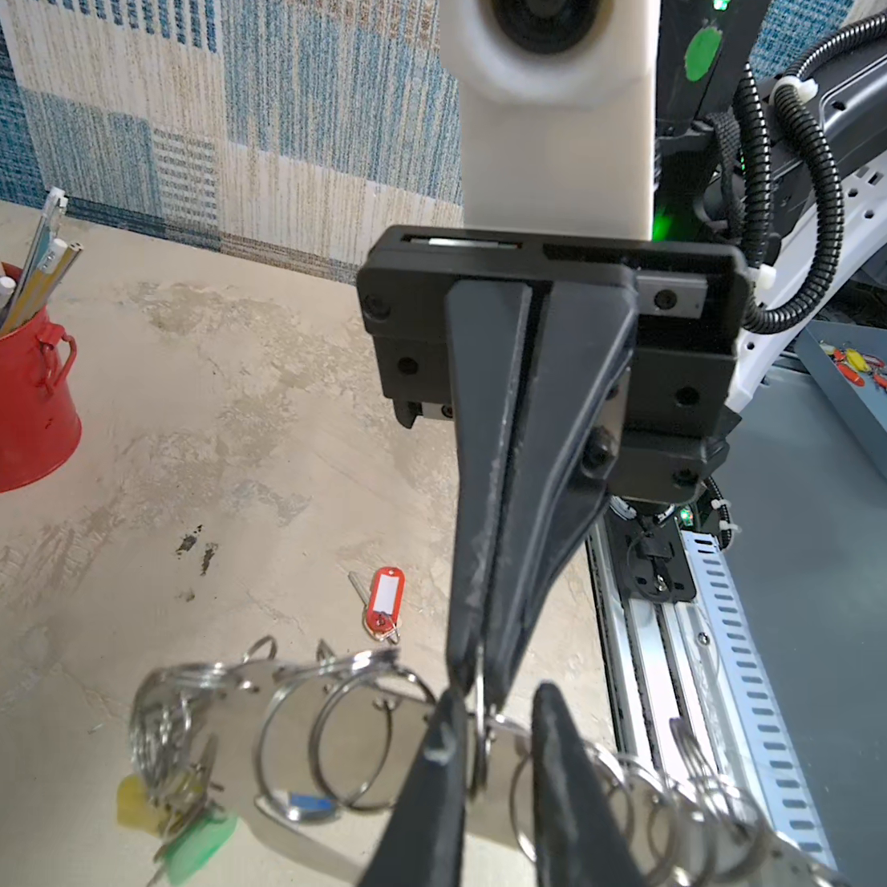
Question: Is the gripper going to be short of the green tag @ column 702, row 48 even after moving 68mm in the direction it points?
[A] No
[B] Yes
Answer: B

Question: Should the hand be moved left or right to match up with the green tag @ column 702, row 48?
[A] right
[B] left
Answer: A

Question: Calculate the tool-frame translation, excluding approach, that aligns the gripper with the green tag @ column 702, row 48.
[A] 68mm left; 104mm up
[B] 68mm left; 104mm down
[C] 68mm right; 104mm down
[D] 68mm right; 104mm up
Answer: D

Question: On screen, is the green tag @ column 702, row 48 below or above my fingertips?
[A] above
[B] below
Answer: A

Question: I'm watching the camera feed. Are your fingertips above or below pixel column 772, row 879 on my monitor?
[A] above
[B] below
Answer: A

